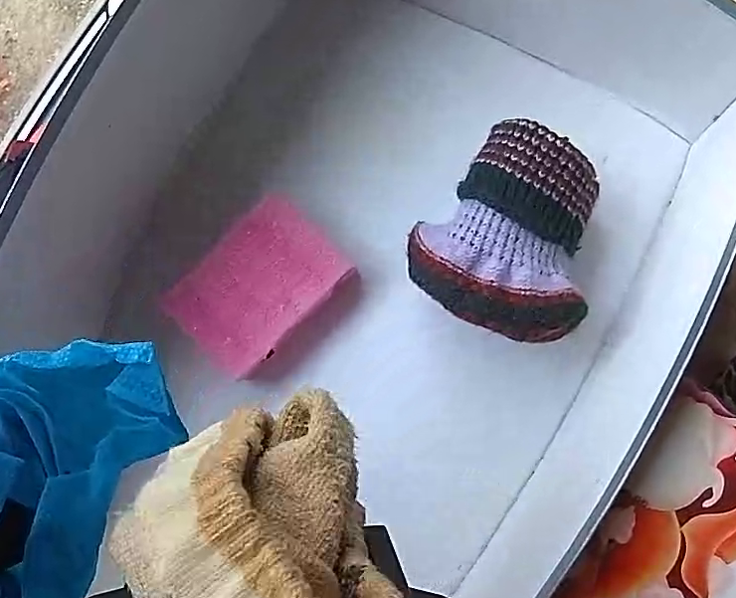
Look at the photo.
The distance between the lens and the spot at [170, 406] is 13.9 centimetres.
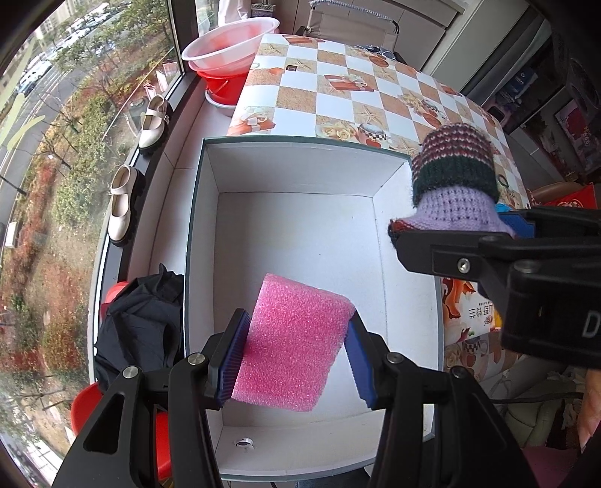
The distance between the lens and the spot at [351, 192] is 28.1 centimetres.
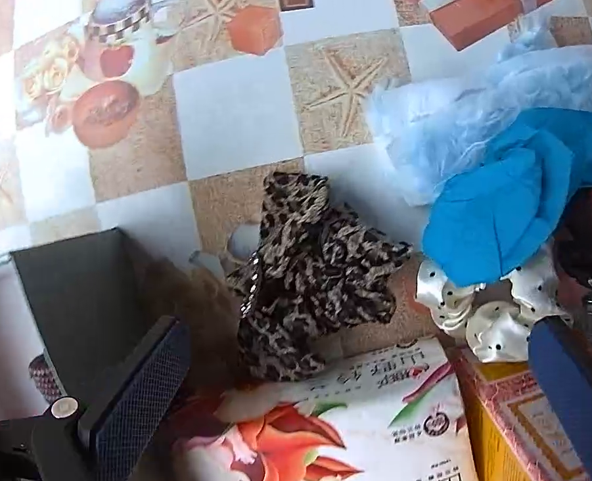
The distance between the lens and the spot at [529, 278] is 15.4 centimetres.
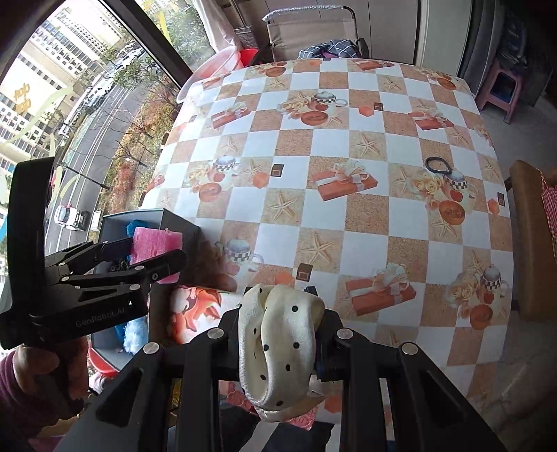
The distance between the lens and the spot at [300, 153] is 35.0 centimetres.
